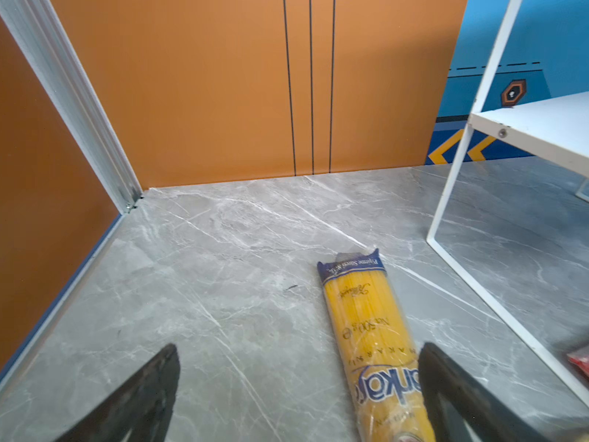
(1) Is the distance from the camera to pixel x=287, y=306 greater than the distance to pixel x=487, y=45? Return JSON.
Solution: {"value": false}
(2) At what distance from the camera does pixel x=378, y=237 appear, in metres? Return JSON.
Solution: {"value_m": 0.354}
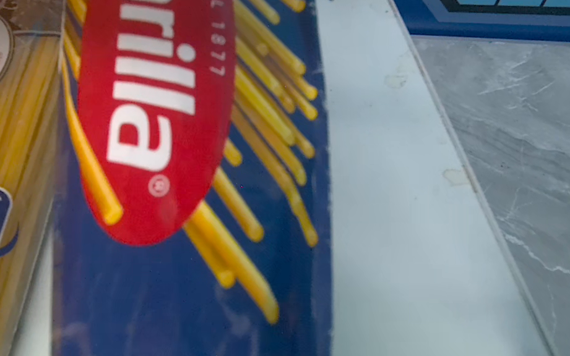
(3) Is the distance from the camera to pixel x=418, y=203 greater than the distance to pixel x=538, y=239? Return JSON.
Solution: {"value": false}
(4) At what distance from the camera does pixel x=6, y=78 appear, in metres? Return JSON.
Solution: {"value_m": 0.137}
